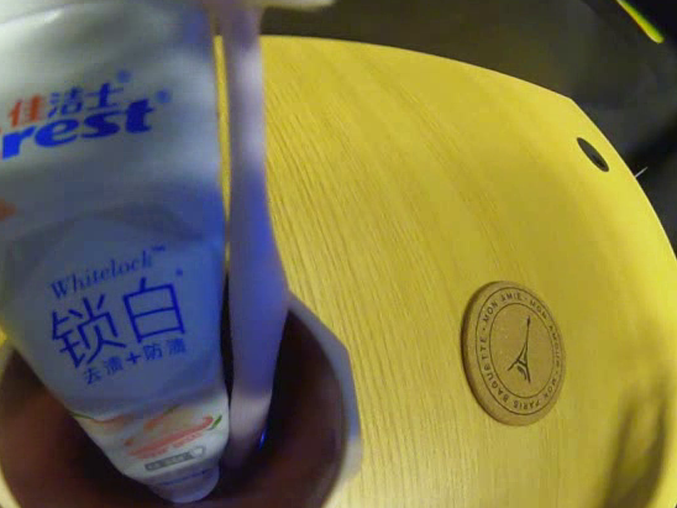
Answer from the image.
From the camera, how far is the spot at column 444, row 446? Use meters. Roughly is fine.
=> 0.17 m.
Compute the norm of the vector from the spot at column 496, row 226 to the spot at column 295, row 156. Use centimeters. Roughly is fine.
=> That's roughly 14 cm.
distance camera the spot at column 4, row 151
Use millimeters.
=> That's 35 mm.
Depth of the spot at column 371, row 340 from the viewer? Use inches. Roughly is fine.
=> The camera is 7 in from the spot at column 371, row 340.
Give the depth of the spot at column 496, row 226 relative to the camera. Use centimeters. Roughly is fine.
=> Around 25 cm.
